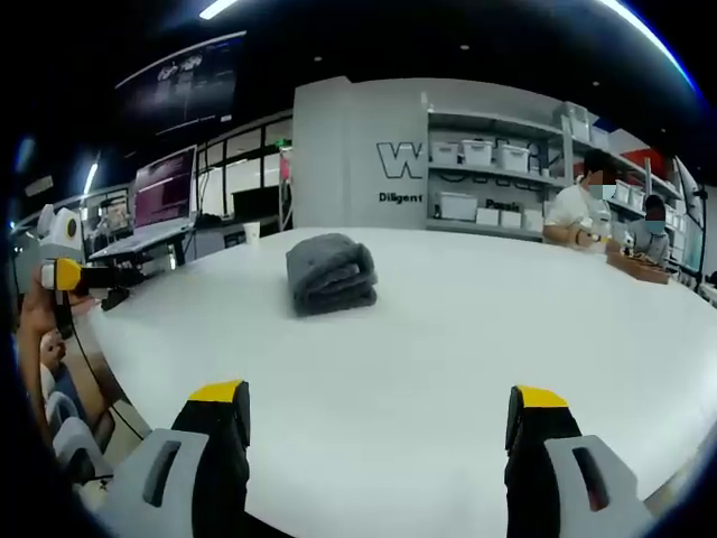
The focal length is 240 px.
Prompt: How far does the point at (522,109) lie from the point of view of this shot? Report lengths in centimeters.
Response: around 191.3 cm

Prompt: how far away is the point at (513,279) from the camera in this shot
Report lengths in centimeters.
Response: around 46.9 cm

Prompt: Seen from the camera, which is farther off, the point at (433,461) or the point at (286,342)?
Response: the point at (286,342)

